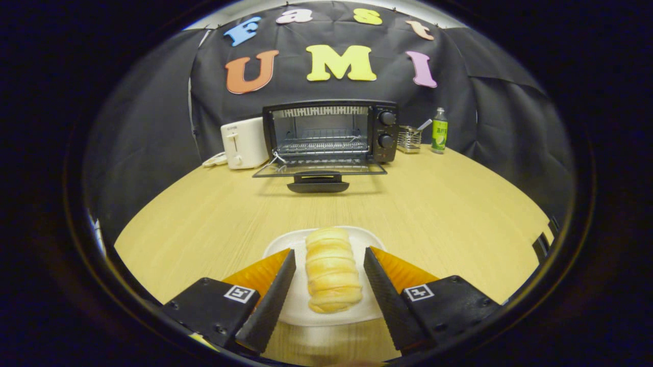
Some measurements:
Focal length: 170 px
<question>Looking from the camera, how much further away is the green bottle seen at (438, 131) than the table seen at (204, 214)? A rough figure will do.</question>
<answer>9 inches</answer>
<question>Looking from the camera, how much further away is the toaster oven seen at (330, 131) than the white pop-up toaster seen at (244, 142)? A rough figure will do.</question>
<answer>7 inches</answer>
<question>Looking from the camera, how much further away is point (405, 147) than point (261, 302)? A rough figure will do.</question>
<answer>18 inches</answer>
